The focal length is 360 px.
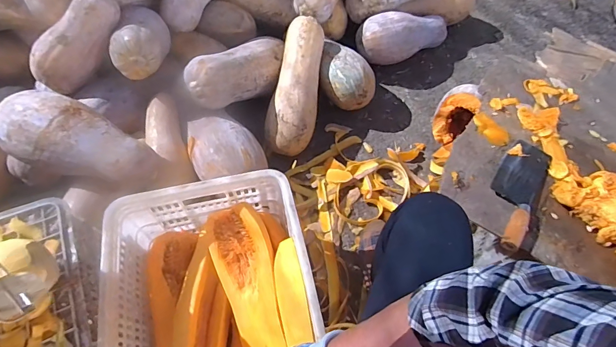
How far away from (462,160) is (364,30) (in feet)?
2.083

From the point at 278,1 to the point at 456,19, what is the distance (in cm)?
67.6

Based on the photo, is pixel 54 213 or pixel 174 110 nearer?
pixel 54 213

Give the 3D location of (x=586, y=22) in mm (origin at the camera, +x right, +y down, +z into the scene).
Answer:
(1205, -653, 1568)

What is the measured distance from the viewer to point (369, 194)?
1.058 meters

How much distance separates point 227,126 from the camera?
962mm

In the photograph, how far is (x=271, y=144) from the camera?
1.048m

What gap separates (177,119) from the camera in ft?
3.434

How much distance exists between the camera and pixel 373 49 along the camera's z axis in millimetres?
1160

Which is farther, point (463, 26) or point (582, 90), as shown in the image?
point (463, 26)

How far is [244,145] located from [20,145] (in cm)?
49.0

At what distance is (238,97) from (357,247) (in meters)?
0.534

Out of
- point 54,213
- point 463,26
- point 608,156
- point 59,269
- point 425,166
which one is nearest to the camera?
point 59,269

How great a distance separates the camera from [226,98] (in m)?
0.985

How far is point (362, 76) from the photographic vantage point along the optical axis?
110.6cm

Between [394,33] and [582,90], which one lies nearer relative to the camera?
[582,90]

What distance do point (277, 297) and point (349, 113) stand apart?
2.295 ft

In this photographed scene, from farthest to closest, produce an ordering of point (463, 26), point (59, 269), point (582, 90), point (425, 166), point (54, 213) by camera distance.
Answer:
point (463, 26) → point (425, 166) → point (582, 90) → point (54, 213) → point (59, 269)

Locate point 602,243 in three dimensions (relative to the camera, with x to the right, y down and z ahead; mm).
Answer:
(574, 137, 696)

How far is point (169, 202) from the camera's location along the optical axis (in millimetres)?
750

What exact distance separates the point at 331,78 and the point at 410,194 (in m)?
0.421

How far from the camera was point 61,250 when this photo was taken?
649 millimetres

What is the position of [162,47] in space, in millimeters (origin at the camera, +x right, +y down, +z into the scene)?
(-400, -345, 1009)
